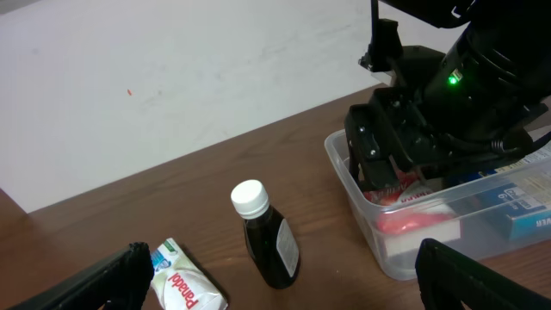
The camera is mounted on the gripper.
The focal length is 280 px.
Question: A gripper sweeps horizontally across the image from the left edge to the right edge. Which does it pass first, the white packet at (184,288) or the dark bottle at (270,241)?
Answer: the white packet

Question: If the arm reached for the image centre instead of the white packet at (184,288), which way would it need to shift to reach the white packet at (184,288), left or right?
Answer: left

